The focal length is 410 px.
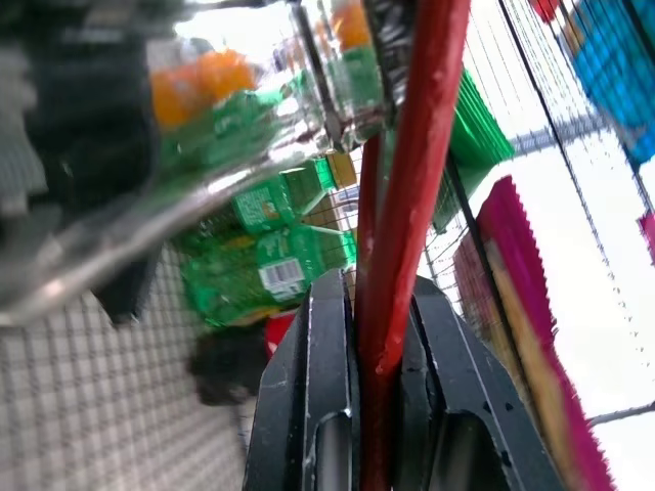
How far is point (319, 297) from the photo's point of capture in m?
0.079

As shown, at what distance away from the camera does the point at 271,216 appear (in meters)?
0.364

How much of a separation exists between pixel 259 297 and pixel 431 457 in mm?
314

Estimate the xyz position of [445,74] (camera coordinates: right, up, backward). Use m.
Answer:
(0.016, 0.022, -0.052)

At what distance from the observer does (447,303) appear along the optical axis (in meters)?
0.077

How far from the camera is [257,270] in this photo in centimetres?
36.5

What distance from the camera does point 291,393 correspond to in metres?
0.063

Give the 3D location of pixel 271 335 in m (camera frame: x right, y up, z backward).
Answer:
(-0.045, -0.080, -0.357)

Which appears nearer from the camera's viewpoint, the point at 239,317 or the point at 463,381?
the point at 463,381

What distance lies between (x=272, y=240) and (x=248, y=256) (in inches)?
1.08

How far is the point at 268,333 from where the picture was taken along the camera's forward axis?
0.359 meters

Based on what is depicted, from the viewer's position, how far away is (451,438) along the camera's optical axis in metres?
0.061

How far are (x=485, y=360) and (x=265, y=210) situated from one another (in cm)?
31.1

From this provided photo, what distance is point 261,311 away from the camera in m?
0.370

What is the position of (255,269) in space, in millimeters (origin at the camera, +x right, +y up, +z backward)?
(-61, -22, -366)

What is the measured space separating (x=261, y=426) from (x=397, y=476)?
0.024 meters

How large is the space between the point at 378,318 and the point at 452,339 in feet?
0.055

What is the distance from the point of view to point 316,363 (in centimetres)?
6.5

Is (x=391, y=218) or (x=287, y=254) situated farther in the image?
(x=287, y=254)
